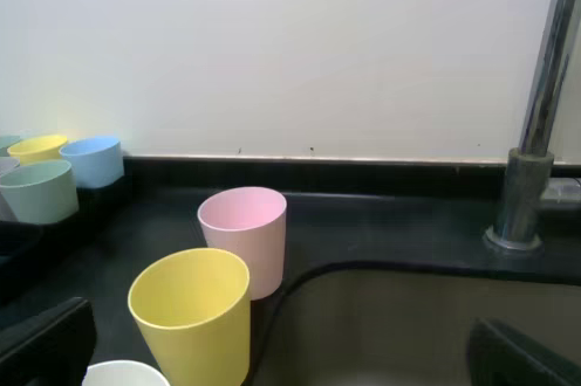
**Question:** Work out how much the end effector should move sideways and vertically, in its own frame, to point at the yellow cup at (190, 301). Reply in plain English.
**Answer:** The alignment correction needed for the yellow cup at (190, 301) in gripper coordinates is 6.8 centimeters left and 12.4 centimeters down.

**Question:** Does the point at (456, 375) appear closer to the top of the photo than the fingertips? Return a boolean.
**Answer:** False.

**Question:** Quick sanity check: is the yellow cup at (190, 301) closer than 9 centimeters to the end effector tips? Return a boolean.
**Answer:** false

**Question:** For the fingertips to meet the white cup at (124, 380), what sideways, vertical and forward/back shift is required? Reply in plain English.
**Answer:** 10.9 centimeters left, 16.1 centimeters down and 9.7 centimeters forward in the hand's frame.

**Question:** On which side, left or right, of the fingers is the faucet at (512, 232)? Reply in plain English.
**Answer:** My answer: right.

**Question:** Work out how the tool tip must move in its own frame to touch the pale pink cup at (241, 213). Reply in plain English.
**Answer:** Using the gripper's own axes, the move from the fingertips to the pale pink cup at (241, 213) is 4.0 centimeters left, 10.8 centimeters down and 23.2 centimeters forward.

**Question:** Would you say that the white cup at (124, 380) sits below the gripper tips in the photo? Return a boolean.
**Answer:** True.

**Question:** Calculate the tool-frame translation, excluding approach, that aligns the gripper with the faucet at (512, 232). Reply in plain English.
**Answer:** To center the faucet at (512, 232) on the tool axis, the gripper moves 22.2 centimeters right and 13.4 centimeters down.

